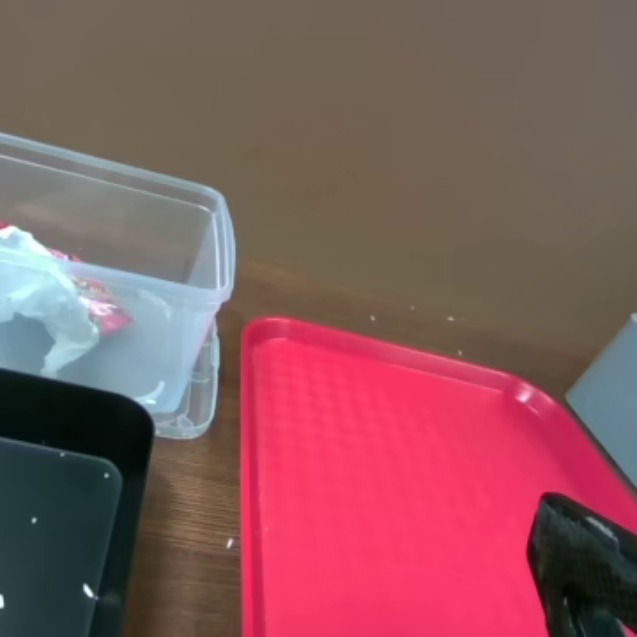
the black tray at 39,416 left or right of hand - Left.
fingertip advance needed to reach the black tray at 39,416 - 18.5 cm.
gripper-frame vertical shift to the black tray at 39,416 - Down: 11.1 cm.
